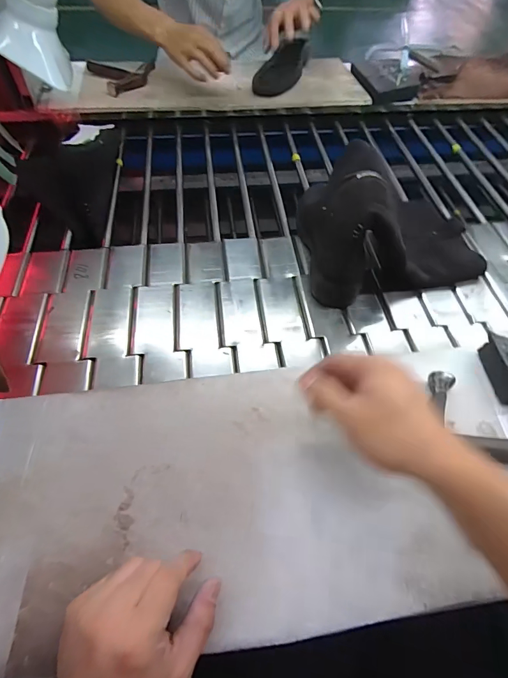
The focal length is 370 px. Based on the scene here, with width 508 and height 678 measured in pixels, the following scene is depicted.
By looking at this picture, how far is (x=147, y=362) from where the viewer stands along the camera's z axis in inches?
20.25

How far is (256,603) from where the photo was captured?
1.058ft

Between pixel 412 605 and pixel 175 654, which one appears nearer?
pixel 175 654

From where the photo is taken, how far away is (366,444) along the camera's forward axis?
0.941ft

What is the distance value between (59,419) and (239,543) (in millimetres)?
226

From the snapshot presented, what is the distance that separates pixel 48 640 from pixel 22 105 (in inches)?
36.43

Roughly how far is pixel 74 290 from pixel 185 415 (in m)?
0.30

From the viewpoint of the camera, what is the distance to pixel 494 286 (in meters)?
0.62

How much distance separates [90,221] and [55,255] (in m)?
0.08

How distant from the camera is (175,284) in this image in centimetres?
59.4

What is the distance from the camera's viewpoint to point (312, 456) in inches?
15.31

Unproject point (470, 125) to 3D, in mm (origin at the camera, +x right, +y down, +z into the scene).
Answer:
(538, -532, 929)

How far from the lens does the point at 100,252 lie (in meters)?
0.62

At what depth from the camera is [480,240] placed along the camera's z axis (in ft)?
2.25

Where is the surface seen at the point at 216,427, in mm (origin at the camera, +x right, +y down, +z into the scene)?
(-41, 96, 407)

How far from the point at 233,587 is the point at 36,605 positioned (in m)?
0.17

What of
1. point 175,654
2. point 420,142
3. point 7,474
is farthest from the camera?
point 420,142

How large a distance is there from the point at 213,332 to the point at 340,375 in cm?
26.5

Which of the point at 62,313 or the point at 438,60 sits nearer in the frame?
the point at 62,313

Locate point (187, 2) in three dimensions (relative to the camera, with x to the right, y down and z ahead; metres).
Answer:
(-0.182, -0.928, 1.029)

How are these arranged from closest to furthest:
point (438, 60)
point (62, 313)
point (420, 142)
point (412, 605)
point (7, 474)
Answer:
point (412, 605)
point (7, 474)
point (62, 313)
point (420, 142)
point (438, 60)

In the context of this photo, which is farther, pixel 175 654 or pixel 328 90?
pixel 328 90

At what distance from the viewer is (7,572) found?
324 millimetres
